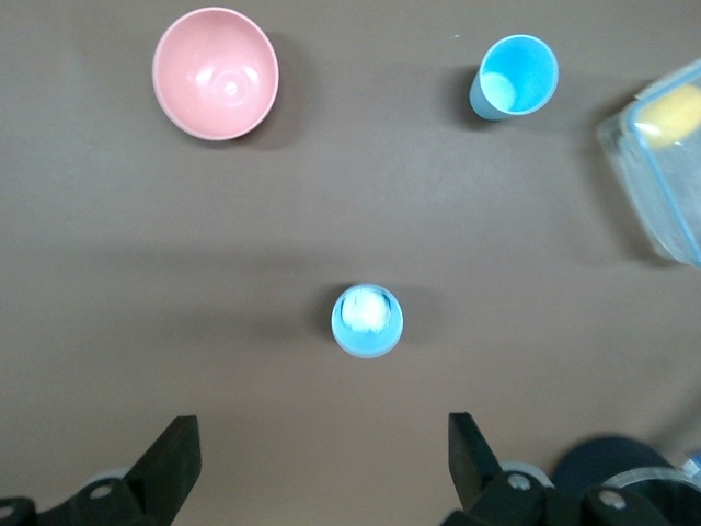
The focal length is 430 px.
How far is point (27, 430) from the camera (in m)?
0.559
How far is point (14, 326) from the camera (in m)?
0.537
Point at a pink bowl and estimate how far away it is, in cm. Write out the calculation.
Location: (215, 73)
Edge pixels: (152, 73), (278, 73)
Size in pixels = 278 - 152 = 126 px
True size ≈ 13.5 cm
Distance from the camera = focal length × true size / size in pixels = 430 × 13.5 / 126 = 46.1 cm
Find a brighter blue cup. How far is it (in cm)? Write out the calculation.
Location: (515, 82)
Edge pixels: (514, 35), (514, 115)
Size in pixels = 115 - 35 = 80 px
True size ≈ 8.4 cm
Distance from the camera = focal length × true size / size in pixels = 430 × 8.4 / 80 = 45.1 cm
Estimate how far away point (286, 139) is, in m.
0.498
